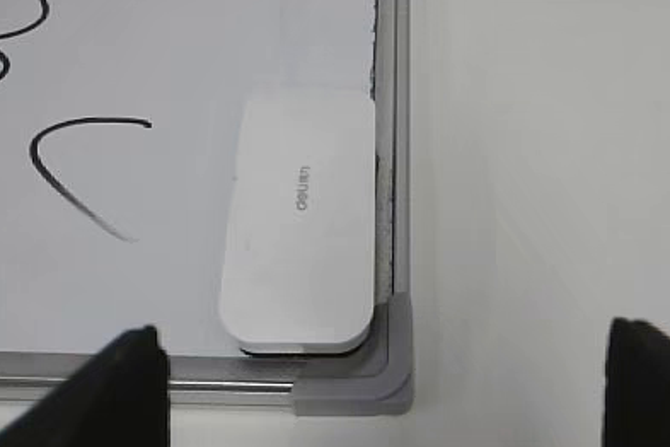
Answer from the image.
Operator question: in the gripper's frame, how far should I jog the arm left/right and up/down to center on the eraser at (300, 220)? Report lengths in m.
left 0.03, then down 0.08
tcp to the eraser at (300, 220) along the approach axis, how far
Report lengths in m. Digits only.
0.22
